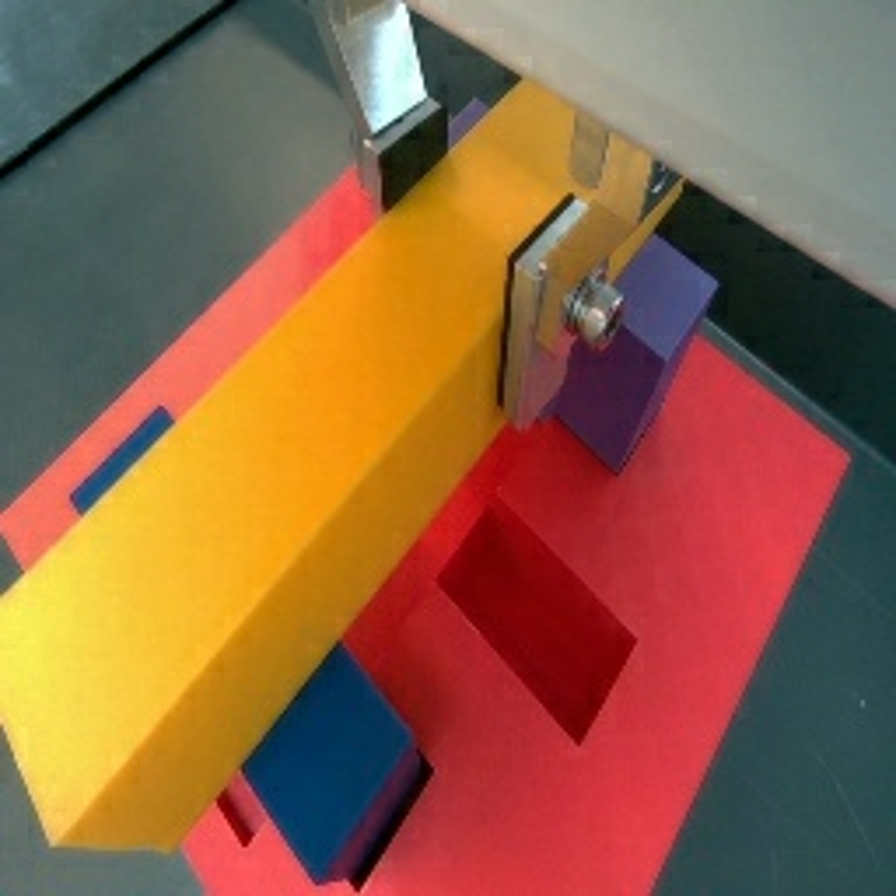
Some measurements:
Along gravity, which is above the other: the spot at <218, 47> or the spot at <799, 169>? the spot at <799, 169>
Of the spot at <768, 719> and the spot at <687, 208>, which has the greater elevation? the spot at <687, 208>
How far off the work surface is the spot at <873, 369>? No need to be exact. about 3 cm
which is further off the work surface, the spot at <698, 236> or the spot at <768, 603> the spot at <768, 603>
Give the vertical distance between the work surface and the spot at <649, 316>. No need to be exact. about 11 cm
